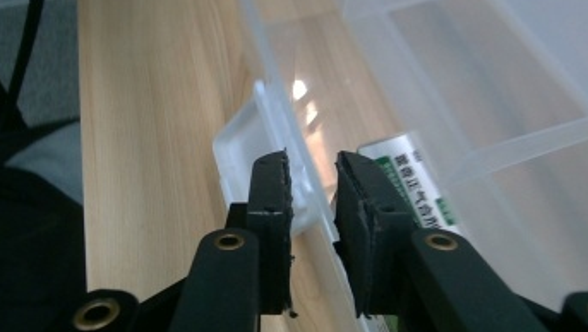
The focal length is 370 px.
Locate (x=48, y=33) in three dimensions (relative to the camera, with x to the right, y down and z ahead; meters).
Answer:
(-0.746, -0.405, 1.091)

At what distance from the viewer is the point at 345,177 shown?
0.097 m

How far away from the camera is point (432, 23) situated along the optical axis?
0.315 m

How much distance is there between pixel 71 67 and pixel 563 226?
119.7cm

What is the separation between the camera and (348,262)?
9.2 centimetres

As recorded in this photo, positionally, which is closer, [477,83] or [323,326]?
[323,326]

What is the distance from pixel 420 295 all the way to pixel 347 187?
0.034 meters

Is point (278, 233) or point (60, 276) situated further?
point (60, 276)

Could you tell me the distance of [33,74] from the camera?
1030 mm

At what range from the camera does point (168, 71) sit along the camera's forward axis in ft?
0.942

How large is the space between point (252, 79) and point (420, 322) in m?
0.244

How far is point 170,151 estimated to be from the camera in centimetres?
25.9

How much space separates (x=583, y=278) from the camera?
0.235m

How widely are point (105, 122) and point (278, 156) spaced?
203mm

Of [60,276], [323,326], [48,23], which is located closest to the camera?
[323,326]

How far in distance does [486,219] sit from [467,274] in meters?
0.209

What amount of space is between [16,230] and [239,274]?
0.286 meters

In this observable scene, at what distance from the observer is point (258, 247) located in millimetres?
70

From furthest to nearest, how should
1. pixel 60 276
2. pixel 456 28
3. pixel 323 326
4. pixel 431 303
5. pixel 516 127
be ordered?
1. pixel 456 28
2. pixel 516 127
3. pixel 60 276
4. pixel 323 326
5. pixel 431 303

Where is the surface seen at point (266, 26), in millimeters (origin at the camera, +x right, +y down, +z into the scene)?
(-23, -117, 308)

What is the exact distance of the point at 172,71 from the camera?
0.287 meters

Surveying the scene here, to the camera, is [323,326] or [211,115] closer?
[323,326]

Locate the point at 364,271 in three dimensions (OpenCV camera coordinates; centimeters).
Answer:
(1.5, 2.3, 8.1)
